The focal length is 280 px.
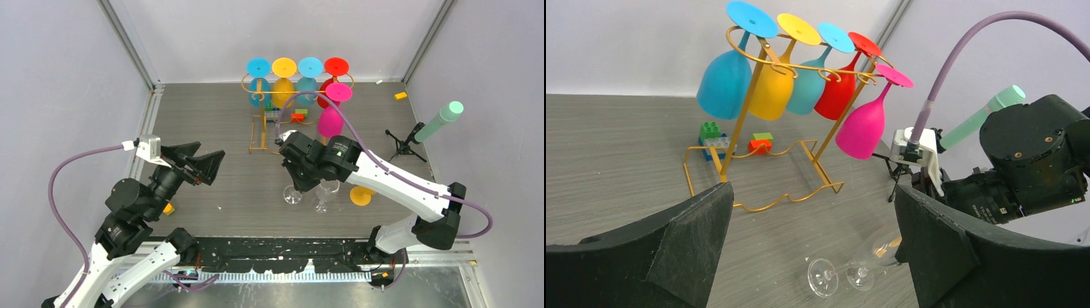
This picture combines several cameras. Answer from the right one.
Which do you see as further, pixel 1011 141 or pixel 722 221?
pixel 1011 141

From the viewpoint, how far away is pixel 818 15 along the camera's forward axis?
79.7 centimetres

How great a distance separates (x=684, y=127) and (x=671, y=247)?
64.1 cm

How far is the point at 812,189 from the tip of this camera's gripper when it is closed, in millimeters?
546

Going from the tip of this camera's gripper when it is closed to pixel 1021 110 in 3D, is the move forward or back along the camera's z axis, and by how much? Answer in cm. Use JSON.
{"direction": "forward", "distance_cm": 8.0}

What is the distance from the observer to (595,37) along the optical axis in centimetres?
55.6

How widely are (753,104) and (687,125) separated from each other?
27.0cm

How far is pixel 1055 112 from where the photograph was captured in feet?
0.70

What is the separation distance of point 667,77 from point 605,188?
33.4 cm

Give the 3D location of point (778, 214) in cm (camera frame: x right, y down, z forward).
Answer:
(-8.5, 12.9, 59.7)

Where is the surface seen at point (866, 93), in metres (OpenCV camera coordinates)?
(0.189, -0.243, 1.093)

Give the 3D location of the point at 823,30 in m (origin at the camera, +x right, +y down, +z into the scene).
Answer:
(0.009, -0.211, 0.470)

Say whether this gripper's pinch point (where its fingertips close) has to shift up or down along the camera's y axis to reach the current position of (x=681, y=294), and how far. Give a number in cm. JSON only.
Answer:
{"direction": "down", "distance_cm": 2.9}

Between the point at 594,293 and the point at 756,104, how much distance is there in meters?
0.45

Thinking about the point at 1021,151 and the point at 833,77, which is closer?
the point at 1021,151

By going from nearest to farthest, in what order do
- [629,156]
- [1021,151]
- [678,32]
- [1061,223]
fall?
[1021,151], [629,156], [678,32], [1061,223]

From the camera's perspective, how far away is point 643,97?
66.7 centimetres

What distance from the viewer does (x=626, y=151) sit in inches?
21.60

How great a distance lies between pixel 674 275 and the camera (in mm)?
89

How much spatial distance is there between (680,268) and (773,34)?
358 mm

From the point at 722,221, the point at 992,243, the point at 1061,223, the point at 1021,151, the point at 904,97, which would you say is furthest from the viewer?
the point at 904,97

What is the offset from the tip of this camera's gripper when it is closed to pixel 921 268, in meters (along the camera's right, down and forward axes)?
(0.045, 0.027, -0.039)

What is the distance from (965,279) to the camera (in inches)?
3.11

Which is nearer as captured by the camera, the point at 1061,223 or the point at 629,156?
the point at 629,156

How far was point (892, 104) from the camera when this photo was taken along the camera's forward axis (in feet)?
3.30

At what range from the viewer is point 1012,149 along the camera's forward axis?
0.725 feet

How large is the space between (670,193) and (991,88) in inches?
33.02
